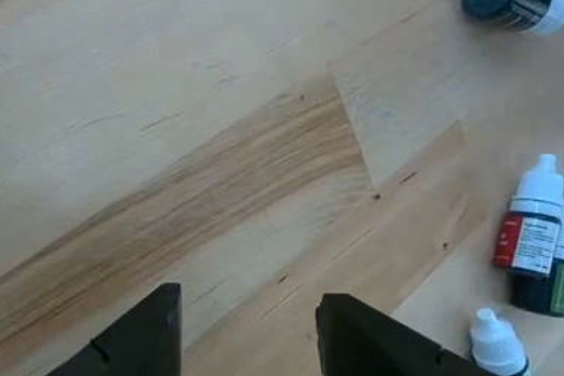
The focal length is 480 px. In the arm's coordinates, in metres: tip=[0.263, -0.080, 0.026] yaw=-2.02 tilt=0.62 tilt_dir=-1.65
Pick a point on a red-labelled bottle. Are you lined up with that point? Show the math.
Red-labelled bottle: pixel (527, 239)
Spot straight below the gripper: (203, 286)
Error right in the image ~ 0.131 m
Error up in the image ~ 0.004 m
Image right, in the arm's axes = (cos(yaw), sin(yaw)) = (cos(-2.02), sin(-2.02)) = (-0.434, -0.901)
Image up, in the arm's axes = (-sin(yaw), cos(yaw)) = (0.901, -0.434)
Move = error right * image right + error up * image up = 0.131 * (-0.434, -0.901) + 0.004 * (0.901, -0.434) = (-0.053, -0.120) m
New position = tip + move = (0.263, -0.080) + (-0.053, -0.120) = (0.210, -0.200) m
Distance to move = sqrt((-0.053)**2 + (-0.120)**2) = 0.131 m
Lined up (within 0.02 m)? 0.131 >= 0.02, so no
